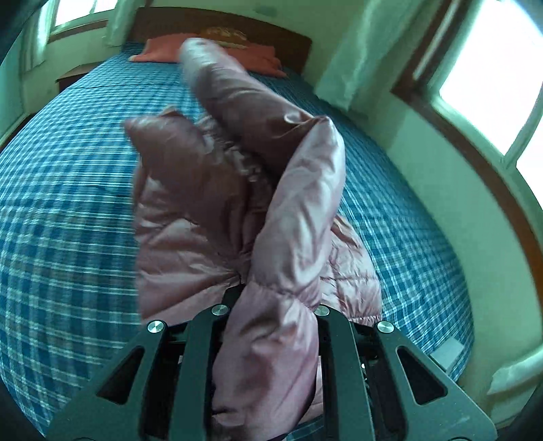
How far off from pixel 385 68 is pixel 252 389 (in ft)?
3.993

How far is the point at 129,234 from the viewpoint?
238 mm

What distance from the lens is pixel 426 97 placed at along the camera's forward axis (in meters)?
0.626

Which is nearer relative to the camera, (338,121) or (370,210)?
(370,210)

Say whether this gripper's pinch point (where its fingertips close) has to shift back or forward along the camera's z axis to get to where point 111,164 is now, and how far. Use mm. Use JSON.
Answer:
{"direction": "forward", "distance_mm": 161}

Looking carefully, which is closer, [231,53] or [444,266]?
[444,266]

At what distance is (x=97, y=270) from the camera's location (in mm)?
189

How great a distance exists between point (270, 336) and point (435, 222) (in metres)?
0.850

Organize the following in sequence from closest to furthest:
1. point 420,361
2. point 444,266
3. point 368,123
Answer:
1. point 420,361
2. point 444,266
3. point 368,123

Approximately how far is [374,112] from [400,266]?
869 mm

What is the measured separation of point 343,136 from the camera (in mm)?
744

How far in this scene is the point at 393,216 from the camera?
1.654 ft

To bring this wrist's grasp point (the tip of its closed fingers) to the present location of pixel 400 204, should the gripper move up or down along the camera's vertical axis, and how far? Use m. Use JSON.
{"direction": "up", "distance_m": 0.088}

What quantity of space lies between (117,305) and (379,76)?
4.088ft

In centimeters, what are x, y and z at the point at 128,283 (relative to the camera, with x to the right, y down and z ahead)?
(-16.9, 7.4, 20.2)

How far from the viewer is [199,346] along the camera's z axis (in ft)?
0.197

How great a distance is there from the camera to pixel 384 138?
0.868 meters

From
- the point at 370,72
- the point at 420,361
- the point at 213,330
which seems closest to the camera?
the point at 420,361

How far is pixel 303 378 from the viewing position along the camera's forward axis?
59 millimetres

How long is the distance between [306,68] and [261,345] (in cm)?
201.1

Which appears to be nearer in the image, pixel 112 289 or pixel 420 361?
pixel 420 361

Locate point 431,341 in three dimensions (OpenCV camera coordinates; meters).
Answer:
(0.348, 0.262, 0.300)

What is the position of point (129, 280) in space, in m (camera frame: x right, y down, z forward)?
(-0.170, 0.071, 0.204)

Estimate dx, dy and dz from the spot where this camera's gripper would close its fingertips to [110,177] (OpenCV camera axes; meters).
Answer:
(-0.272, -0.109, 0.145)

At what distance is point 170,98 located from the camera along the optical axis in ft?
1.681

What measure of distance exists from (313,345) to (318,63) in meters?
1.906

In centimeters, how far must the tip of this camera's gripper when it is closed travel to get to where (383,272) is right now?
33.3
